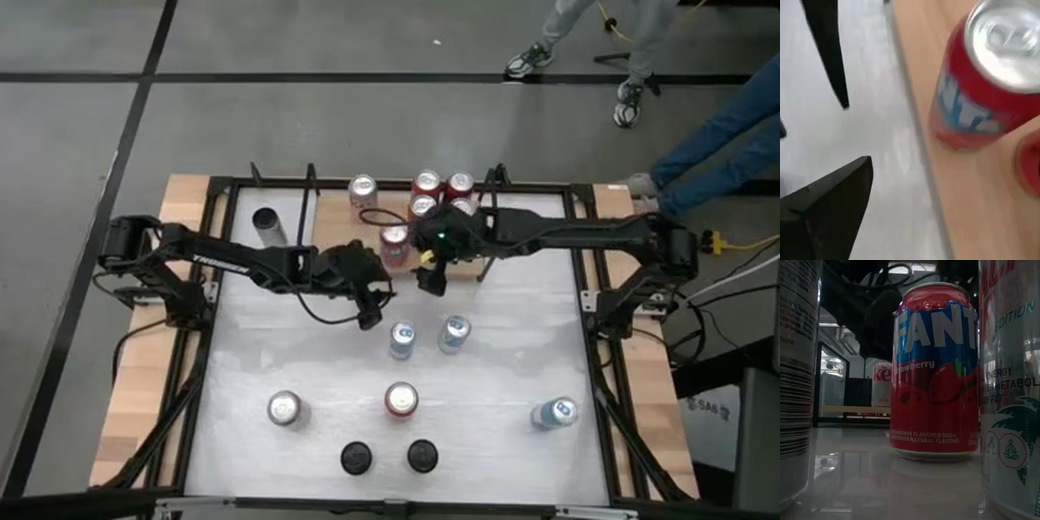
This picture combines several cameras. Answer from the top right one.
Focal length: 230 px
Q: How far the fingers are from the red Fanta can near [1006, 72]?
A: around 52 mm
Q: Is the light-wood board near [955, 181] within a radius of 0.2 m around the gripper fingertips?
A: yep
